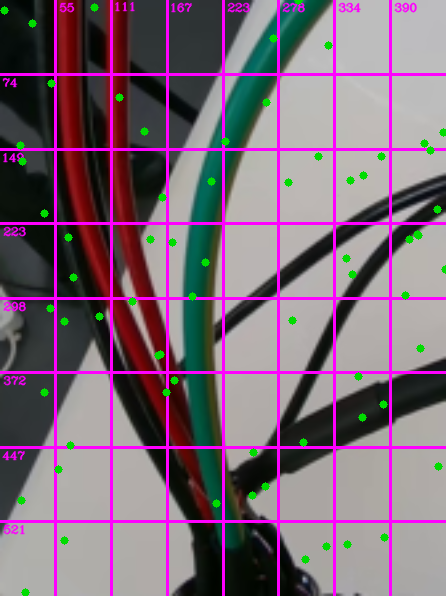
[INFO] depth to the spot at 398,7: 46 centimeters
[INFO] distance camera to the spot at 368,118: 42 centimeters
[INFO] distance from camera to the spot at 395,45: 44 centimeters
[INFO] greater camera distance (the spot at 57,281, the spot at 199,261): The spot at 57,281
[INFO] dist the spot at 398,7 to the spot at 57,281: 110 centimeters
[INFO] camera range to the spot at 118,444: 37 centimeters
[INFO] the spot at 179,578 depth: 32 centimeters
